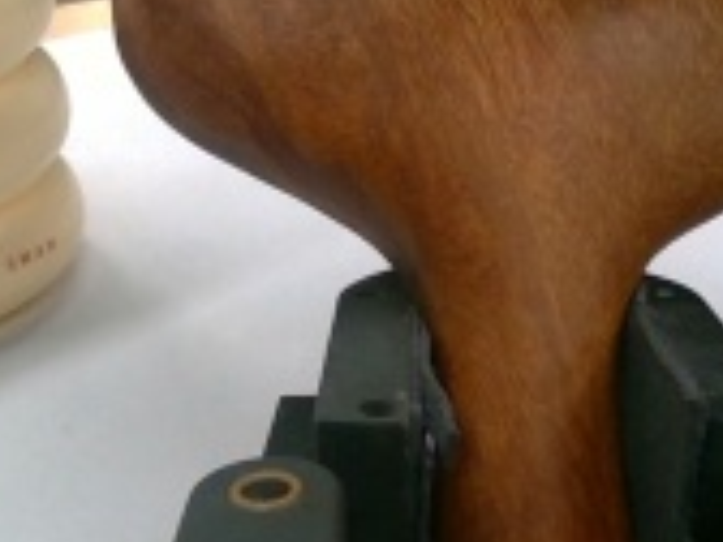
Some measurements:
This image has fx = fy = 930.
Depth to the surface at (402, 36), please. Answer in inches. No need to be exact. I'd estimate 4 in.
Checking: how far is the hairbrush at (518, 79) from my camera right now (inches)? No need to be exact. Roughly 4 in from the viewpoint.
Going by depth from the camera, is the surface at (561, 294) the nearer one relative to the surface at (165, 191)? Yes.
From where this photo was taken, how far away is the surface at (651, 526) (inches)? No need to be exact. Looks like 3 in.
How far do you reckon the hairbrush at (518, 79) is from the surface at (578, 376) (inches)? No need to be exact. My estimate is 1 in.
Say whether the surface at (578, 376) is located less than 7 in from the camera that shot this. Yes.
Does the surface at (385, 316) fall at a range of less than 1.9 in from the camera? No.
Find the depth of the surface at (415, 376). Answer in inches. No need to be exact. It's about 3 in away.
